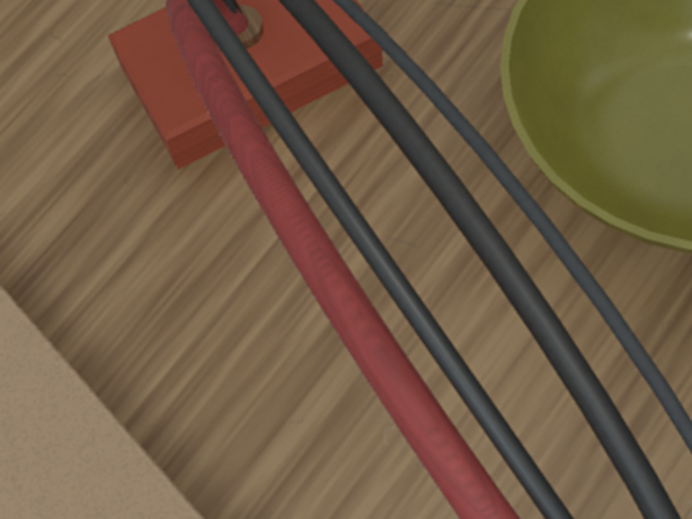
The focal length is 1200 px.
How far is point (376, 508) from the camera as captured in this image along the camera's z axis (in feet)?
1.39

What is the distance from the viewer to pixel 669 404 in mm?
251

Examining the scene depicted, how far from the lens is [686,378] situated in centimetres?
43.5

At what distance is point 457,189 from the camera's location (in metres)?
0.32

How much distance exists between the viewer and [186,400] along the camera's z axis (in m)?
0.45

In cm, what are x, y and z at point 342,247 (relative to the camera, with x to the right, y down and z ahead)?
(-0.1, -0.5, 46.8)

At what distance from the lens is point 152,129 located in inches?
19.66

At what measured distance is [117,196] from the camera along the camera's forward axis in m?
0.49

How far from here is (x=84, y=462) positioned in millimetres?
417

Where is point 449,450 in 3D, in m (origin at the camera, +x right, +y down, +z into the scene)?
(0.024, 0.045, 0.286)

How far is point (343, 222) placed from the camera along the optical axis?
0.29m
